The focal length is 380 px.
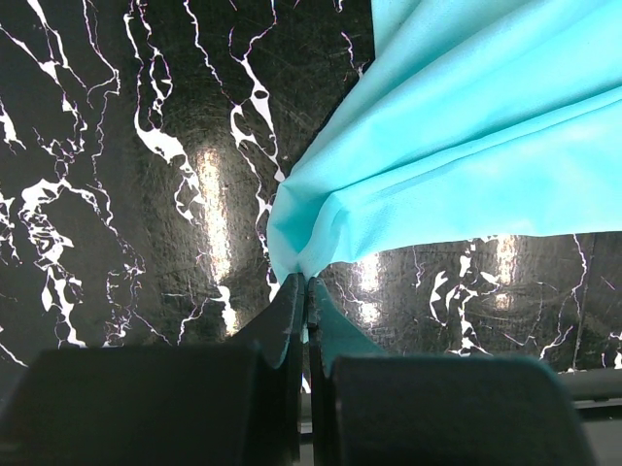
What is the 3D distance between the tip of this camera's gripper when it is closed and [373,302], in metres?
0.112

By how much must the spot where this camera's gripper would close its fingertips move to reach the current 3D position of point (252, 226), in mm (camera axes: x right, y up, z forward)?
(-35, 25, 84)

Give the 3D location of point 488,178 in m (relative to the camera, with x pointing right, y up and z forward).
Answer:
(0.100, 0.033, 0.215)

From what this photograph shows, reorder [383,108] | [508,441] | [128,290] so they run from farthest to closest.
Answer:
1. [128,290]
2. [383,108]
3. [508,441]

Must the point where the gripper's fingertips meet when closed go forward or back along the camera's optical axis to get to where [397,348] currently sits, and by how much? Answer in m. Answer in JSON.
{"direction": "back", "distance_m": 0.071}

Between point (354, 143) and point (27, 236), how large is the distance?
20.4 cm

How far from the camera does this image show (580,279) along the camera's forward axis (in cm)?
25.2

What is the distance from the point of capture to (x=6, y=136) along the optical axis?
0.214 m

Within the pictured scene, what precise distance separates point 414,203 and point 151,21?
175 mm

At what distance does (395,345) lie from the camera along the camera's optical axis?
0.080 meters

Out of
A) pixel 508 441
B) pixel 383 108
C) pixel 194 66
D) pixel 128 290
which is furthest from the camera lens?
pixel 128 290

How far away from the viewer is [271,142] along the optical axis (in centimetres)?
22.1

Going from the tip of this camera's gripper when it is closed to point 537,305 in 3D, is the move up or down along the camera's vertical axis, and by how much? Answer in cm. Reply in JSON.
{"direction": "down", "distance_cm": 2.8}

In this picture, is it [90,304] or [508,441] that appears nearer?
[508,441]

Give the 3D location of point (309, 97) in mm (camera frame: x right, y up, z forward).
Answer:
(-2, 79, 216)

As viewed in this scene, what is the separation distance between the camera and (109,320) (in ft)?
0.805

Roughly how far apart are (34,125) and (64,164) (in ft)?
0.084

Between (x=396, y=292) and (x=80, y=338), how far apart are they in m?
0.211

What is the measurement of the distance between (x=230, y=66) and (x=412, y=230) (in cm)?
13.8

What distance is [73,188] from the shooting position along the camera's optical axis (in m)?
0.223

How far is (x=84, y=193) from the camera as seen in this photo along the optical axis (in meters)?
0.224

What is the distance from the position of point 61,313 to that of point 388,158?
22.6 centimetres

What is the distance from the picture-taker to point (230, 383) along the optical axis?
0.044m

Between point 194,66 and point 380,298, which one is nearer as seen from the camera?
point 194,66

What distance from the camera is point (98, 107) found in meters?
0.212

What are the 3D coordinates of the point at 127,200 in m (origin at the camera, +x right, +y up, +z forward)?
(-0.111, 0.022, 0.226)
